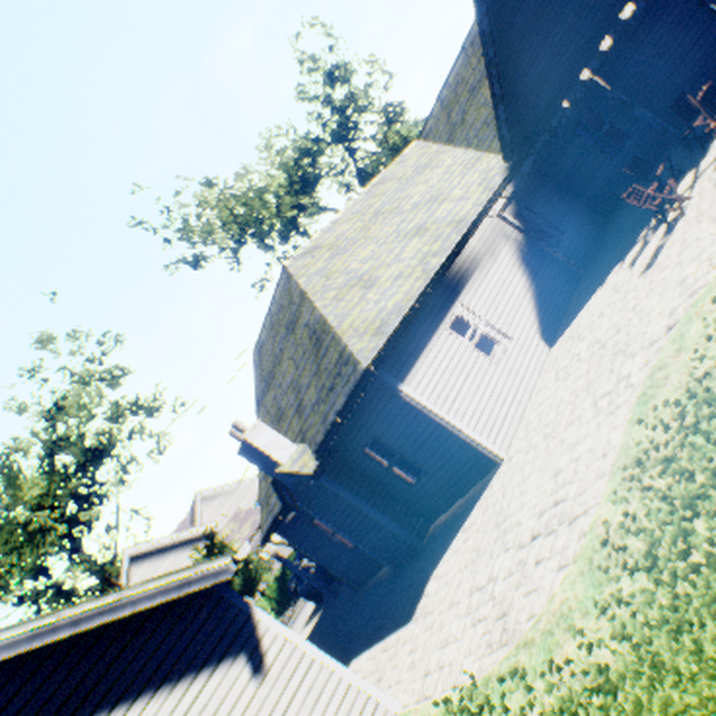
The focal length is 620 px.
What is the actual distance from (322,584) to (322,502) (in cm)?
934

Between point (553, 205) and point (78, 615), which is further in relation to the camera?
point (553, 205)

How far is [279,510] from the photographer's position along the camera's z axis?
778 inches

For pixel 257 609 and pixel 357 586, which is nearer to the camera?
pixel 257 609

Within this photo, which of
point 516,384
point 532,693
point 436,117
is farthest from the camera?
point 436,117

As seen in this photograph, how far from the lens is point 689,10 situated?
13662 mm

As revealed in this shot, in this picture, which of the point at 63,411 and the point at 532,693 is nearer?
the point at 532,693

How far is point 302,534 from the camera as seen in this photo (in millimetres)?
20758

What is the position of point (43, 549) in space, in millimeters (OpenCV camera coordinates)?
(-10321, 6175, 24435)

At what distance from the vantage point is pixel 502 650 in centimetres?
786

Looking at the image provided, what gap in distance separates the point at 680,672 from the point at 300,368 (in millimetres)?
14292

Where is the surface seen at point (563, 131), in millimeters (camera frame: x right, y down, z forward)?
(6298, -6969, 17616)

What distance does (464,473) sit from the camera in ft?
46.8

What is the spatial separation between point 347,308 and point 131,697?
8769mm

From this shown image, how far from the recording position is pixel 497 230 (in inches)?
668

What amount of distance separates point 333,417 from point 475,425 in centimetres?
341

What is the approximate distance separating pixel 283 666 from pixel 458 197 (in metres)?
13.1

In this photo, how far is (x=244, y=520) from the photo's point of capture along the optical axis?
174 ft

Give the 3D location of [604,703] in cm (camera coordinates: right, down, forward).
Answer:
(201, 272, 519)

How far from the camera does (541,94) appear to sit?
17.2 m

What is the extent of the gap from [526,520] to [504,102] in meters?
13.4

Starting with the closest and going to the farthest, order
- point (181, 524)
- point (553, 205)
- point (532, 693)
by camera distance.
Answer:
point (532, 693) < point (553, 205) < point (181, 524)

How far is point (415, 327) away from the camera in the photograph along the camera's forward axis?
46.9 ft
